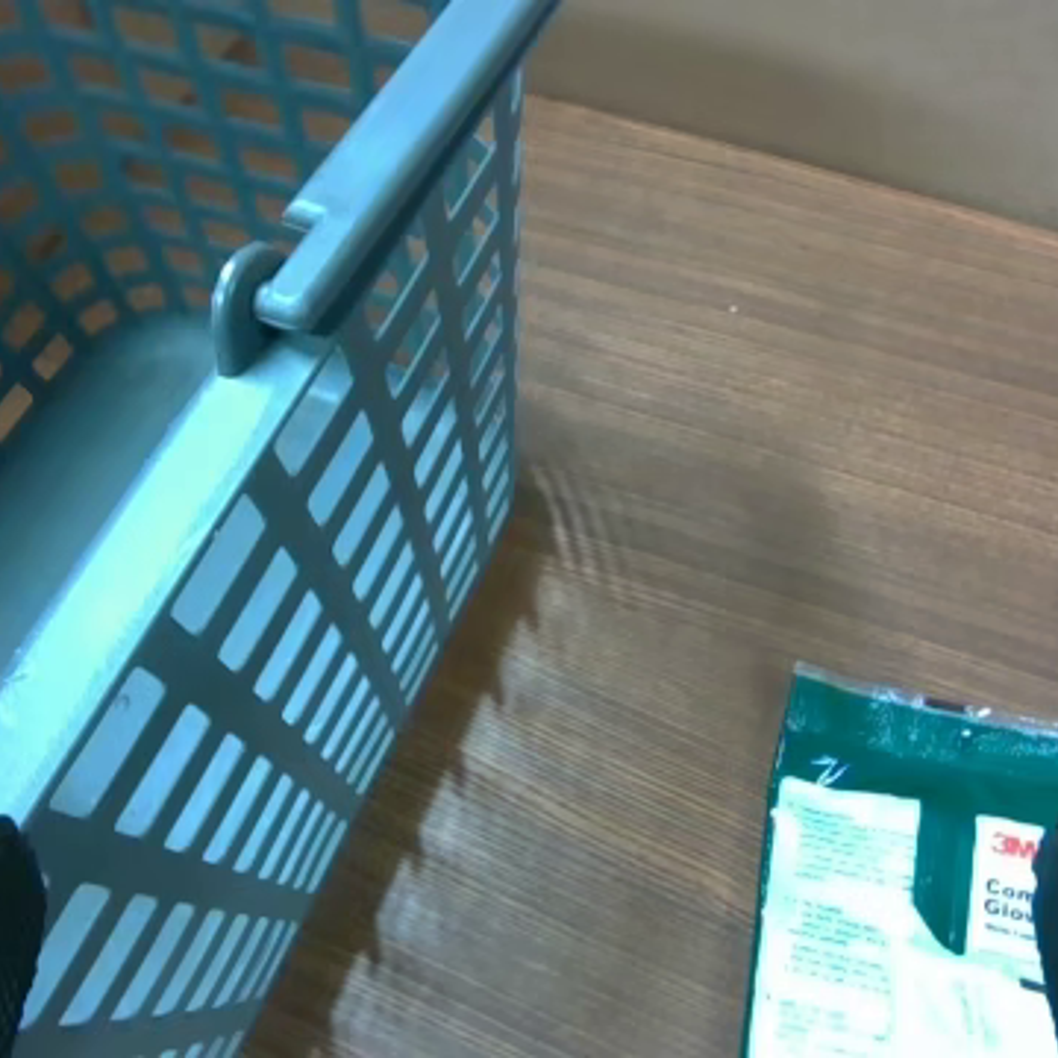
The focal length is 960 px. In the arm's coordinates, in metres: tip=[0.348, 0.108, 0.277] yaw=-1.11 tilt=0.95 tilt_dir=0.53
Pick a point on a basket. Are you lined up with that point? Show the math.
Basket: at (57, 298)
Spot straight below the gripper: (611, 995)
Error right in the picture ≈ -0.245 m
Error up in the picture ≈ 0.285 m
Picture right, in the arm's axes = (cos(yaw), sin(yaw)) = (cos(-1.11), sin(-1.11)) = (0.445, -0.896)
Picture up, in the arm's axes = (-sin(yaw), cos(yaw)) = (0.896, 0.445)
Move = error right · picture right + error up · picture up = -0.245 · (0.445, -0.896) + 0.285 · (0.896, 0.445) = (0.146, 0.346) m
New position = tip + move = (0.348, 0.108) + (0.146, 0.346) = (0.494, 0.454) m
Length of the move = √(0.146² + 0.346²) = 0.376 m
Lined up (within 0.02 m)? 0.376 ≥ 0.02, so no
